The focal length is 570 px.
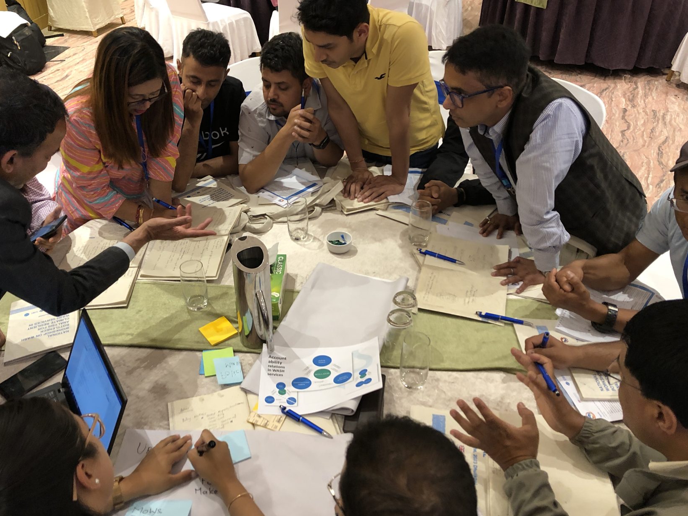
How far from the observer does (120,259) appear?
1545 millimetres

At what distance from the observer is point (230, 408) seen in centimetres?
137

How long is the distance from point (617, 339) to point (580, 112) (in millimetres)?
682

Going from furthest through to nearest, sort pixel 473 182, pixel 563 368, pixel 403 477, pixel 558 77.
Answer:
pixel 558 77 → pixel 473 182 → pixel 563 368 → pixel 403 477

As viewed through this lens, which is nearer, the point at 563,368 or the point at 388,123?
the point at 563,368

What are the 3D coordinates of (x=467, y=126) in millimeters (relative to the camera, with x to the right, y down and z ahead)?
(395, -422, 1840)

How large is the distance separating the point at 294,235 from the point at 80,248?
0.71 metres

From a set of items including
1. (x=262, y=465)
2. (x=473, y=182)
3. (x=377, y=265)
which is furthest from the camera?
(x=473, y=182)

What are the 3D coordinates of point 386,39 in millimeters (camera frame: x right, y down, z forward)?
(157, -821, 2133)

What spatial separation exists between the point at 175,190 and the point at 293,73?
649mm

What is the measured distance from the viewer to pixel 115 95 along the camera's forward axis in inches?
68.1

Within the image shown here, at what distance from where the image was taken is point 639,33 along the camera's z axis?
462cm

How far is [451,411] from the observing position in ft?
4.25

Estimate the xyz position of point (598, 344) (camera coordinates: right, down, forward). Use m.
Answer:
(0.64, 0.22, 1.47)

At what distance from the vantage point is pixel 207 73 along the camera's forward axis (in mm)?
2168

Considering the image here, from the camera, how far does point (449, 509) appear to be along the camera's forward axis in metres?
0.81

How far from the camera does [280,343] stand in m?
1.52

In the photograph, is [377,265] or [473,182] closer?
[377,265]

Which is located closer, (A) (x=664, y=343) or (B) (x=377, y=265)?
(A) (x=664, y=343)

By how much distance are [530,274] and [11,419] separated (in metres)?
1.40

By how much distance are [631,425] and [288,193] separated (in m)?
1.41

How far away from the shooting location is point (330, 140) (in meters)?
2.42

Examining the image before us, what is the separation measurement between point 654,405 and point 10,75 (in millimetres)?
1495
